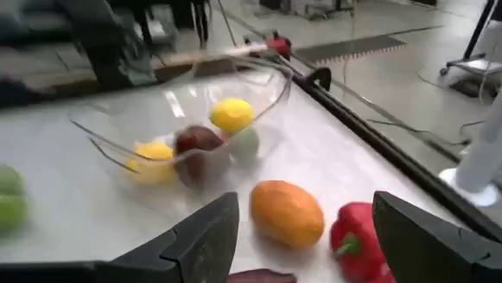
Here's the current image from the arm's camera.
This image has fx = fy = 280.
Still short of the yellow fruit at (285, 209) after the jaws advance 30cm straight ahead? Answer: nope
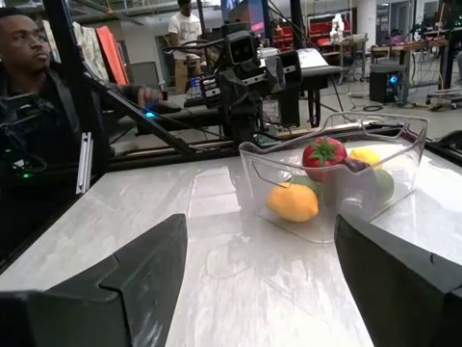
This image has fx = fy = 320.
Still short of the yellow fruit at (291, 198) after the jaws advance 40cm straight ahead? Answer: nope
